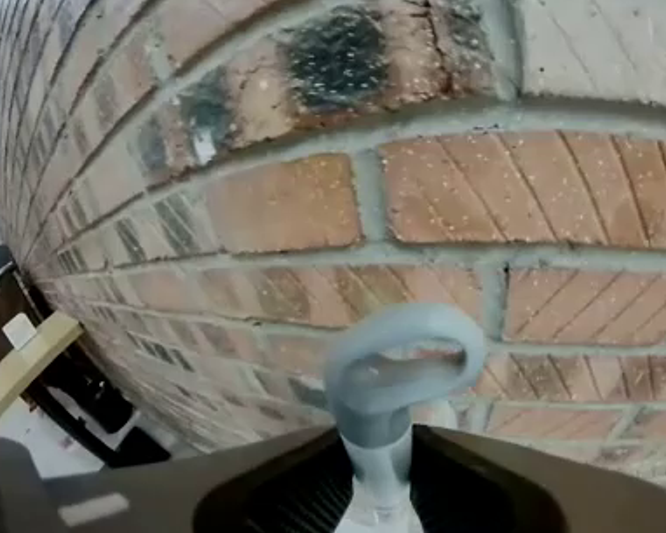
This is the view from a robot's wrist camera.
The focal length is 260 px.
Input: Compare the depth of the brick wall near (565, 206) and point (227, 155); which is closer to the camera?
Output: brick wall near (565, 206)
Input: Has point (201, 378) got more than 500 mm of space between it and the camera?
Output: No
Input: Which is nearer to the camera, would you say: point (572, 251) or point (248, 173)?
Output: point (572, 251)
Input: Point (605, 209) — depth in millimeters?
Output: 73
Input: i need the depth for point (407, 140)
(in millimeters)
Output: 103
Input: How far do you reckon the brick wall near (565, 206) is from point (605, 209) in millimeters?
Output: 19
